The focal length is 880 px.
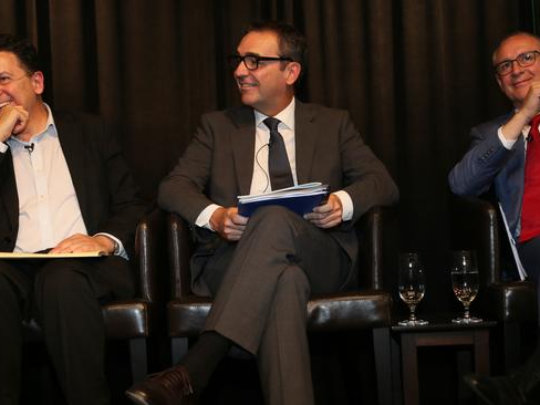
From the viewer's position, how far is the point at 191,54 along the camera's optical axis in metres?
3.92

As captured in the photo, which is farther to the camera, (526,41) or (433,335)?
(526,41)

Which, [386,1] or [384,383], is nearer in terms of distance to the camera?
[384,383]

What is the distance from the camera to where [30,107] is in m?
3.40

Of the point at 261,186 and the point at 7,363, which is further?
the point at 261,186

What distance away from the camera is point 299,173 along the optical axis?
11.0 feet

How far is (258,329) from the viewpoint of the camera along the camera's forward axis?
2.66 meters

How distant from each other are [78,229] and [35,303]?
19.5 inches

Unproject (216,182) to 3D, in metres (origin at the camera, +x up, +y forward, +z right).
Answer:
(0.08, 3.36, -0.20)

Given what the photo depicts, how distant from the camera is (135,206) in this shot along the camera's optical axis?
341cm

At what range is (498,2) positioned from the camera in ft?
12.7

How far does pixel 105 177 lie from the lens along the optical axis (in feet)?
11.3

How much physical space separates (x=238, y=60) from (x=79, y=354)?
4.33 feet

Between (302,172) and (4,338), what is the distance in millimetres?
1227

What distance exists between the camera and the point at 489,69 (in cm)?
388

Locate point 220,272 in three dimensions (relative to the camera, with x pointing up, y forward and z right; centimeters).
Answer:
(-24, 309, -17)

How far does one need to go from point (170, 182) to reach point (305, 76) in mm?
848

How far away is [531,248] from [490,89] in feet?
3.34

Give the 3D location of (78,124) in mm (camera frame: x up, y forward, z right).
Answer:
(304, 3476, -748)

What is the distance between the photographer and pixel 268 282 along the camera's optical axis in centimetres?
269

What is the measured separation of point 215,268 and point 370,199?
60cm
